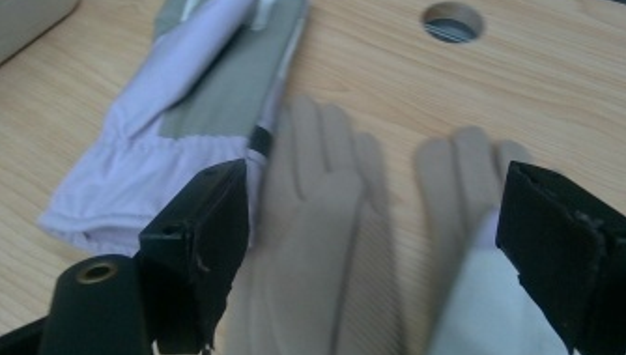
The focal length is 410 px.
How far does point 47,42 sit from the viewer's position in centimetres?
32.4

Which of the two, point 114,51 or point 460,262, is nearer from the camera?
point 460,262

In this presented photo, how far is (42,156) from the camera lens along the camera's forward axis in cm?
27.0

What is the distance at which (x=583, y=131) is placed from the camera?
10.04 inches

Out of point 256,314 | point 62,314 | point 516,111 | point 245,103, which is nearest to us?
point 62,314

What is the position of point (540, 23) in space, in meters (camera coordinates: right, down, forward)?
(0.180, -0.121, 0.307)

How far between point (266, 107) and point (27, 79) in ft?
0.639

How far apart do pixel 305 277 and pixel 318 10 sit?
0.218 meters

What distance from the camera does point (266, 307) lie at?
21.4 cm

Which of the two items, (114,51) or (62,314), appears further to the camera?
(114,51)

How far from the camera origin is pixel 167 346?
0.241 feet

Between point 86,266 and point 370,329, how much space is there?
0.538 feet

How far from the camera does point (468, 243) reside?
0.702 ft

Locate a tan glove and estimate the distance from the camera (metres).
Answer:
(320, 227), 0.234 metres

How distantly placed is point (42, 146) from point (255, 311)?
0.183 m

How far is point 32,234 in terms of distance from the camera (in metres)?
0.243

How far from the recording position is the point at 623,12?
308 millimetres

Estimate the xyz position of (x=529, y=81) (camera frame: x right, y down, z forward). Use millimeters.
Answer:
(154, -68, 279)
